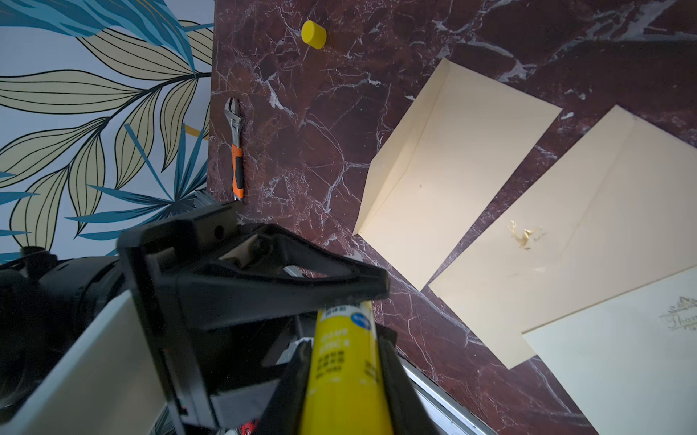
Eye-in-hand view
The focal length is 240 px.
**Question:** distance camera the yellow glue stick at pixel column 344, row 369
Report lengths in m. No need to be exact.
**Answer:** 0.07m.

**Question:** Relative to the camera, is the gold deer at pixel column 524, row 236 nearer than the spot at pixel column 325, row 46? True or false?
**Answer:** True.

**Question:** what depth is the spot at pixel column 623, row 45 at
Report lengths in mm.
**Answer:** 182mm.

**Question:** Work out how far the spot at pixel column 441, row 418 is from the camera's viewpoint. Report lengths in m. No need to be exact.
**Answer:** 0.31m.

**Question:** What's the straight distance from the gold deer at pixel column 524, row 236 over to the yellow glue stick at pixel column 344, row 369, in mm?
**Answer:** 238mm.

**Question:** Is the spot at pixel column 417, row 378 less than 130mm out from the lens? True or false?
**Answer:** False.

